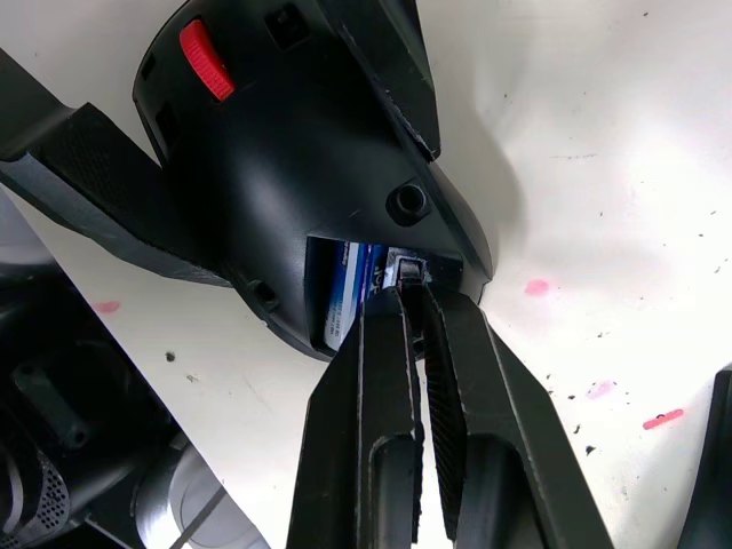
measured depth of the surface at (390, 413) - 6 cm
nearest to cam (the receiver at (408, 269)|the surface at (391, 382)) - the surface at (391, 382)
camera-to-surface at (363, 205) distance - 9 cm
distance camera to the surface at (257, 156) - 10 cm
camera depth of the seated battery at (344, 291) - 11 cm
